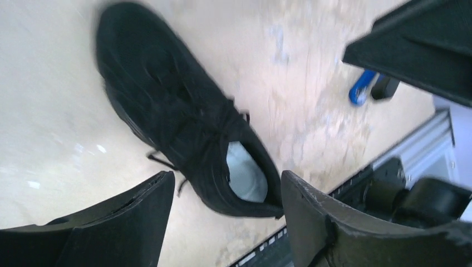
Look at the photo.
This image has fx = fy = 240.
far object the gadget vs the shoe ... the gadget
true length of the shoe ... 241 millimetres
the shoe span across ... 89 millimetres
